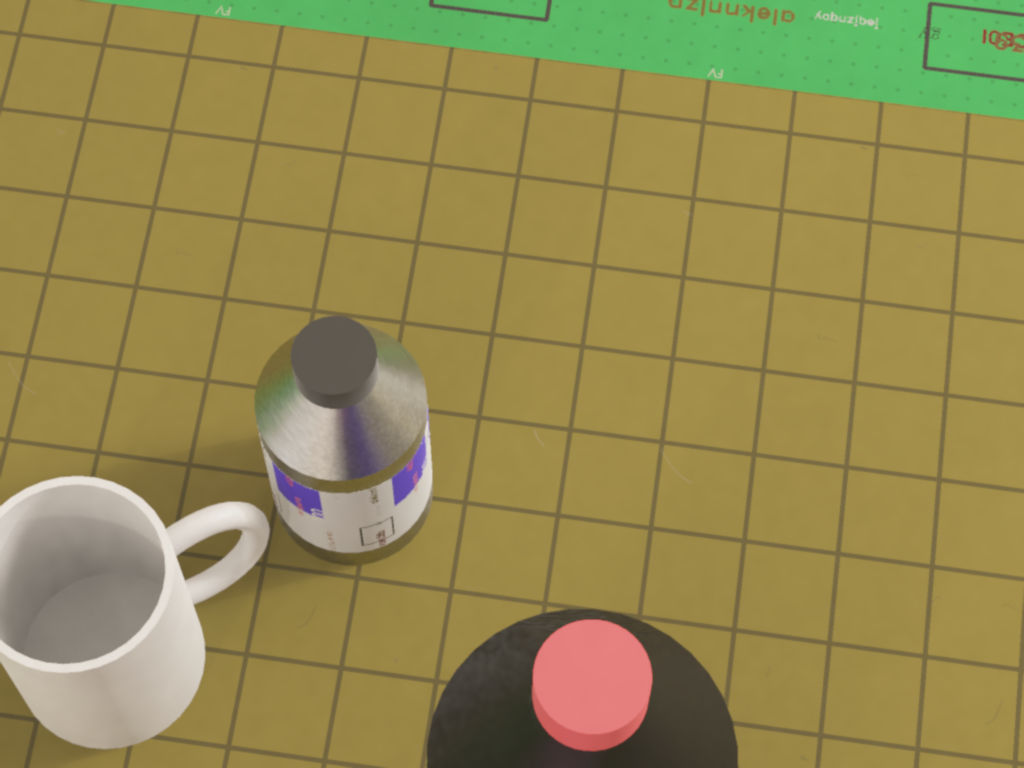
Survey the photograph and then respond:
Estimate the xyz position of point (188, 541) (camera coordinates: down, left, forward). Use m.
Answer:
(0.056, 0.115, 0.874)

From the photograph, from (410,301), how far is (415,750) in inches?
7.42

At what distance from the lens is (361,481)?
0.880 meters

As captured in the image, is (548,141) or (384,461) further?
(548,141)

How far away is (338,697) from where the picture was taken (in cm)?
93.9

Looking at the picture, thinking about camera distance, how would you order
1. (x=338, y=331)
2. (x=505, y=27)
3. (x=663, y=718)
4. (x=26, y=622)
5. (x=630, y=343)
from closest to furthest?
(x=663, y=718), (x=338, y=331), (x=26, y=622), (x=630, y=343), (x=505, y=27)

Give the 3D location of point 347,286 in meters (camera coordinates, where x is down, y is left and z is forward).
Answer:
(-0.040, 0.068, 1.008)

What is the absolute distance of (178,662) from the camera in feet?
2.940

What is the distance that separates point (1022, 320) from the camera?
3.294 feet

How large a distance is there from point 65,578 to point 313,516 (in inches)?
4.12

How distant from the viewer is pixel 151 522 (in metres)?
0.861

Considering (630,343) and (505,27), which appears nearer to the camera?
(630,343)

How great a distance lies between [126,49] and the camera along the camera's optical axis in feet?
3.454

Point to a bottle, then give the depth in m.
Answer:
(346,441), 0.868 m

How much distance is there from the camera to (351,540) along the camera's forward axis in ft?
3.063

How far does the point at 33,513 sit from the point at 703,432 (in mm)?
270

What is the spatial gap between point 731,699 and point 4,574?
27.7 cm

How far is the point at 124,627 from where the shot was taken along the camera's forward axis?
0.945m
